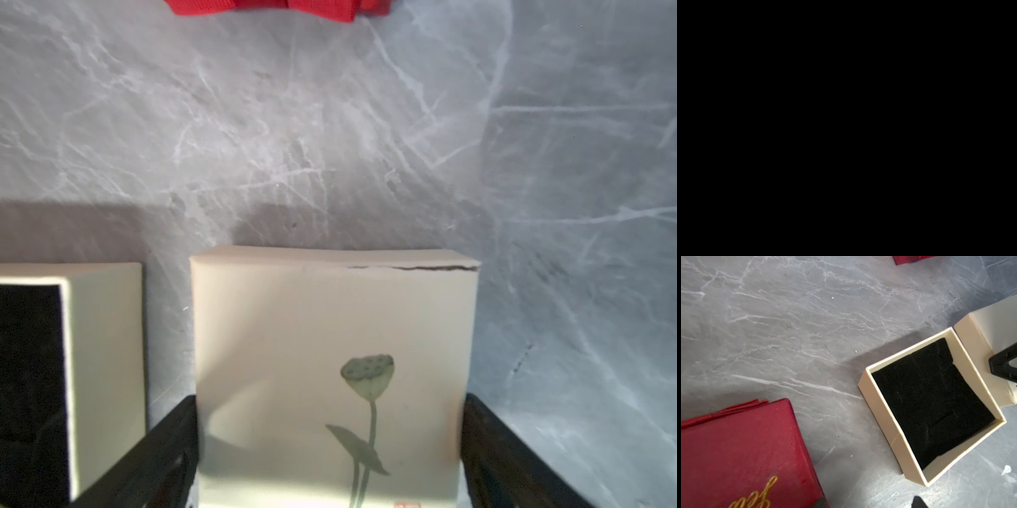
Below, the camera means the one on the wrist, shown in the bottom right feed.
1. Q: Based on the wrist camera image, which vertical direction must the end effector shift to point directly at the cream box near (886, 426)?
Shift up.
2. Which way should the end effector shift to line up with the cream box near (886, 426), left or right?
My answer: right.
3. Say how the jaws should travel, in their own frame, to arrive at the red box near (719, 470).
Head 75 mm to the left, 22 mm up and 2 mm forward.
4. Robot, how far forward along the approach axis is the cream box near (886, 426) from your fingertips?
51 mm ahead.
